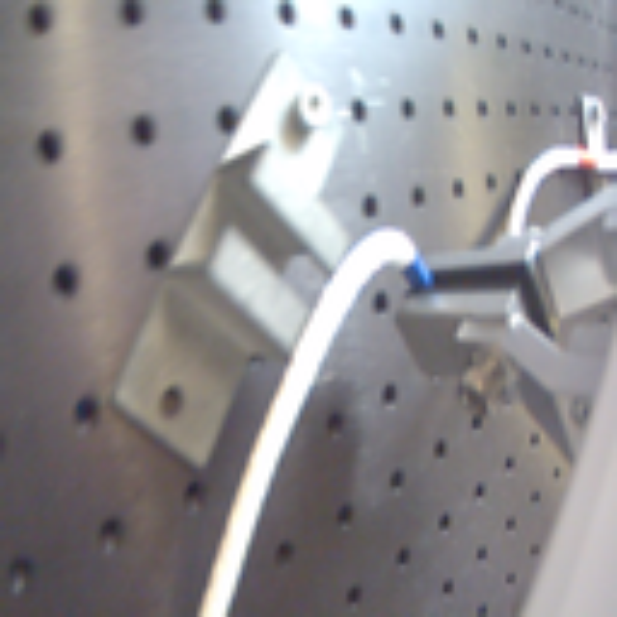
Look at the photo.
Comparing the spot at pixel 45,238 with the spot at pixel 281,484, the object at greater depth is the spot at pixel 281,484.
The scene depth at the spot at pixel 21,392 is 10.5 cm.
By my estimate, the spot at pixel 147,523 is 12.4 cm from the camera.
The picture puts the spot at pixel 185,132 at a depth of 12.8 cm.
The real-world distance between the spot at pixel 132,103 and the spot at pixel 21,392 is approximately 6.0 cm.
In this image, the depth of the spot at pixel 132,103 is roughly 11.9 cm.
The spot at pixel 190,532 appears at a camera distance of 13.1 cm.
